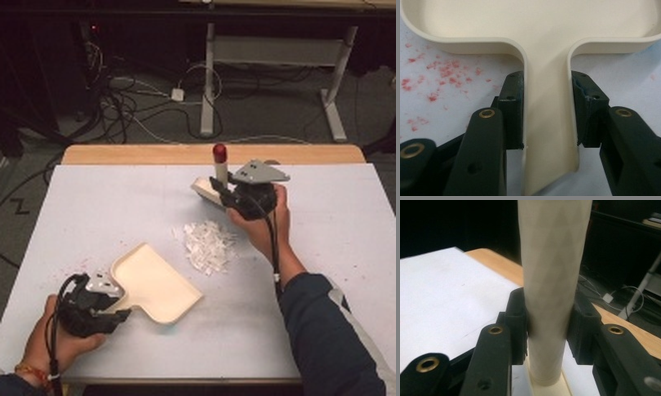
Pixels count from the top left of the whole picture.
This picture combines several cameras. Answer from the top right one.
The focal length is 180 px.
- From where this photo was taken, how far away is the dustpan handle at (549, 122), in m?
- Roughly 0.098 m from the viewpoint.
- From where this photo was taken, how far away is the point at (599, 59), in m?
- Roughly 0.123 m from the viewpoint.
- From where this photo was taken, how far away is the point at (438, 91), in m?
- Roughly 0.117 m from the viewpoint.
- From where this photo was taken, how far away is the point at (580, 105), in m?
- Roughly 0.079 m from the viewpoint.
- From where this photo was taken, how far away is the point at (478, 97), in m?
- Roughly 0.117 m from the viewpoint.
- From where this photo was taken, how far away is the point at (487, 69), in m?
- Roughly 0.121 m from the viewpoint.
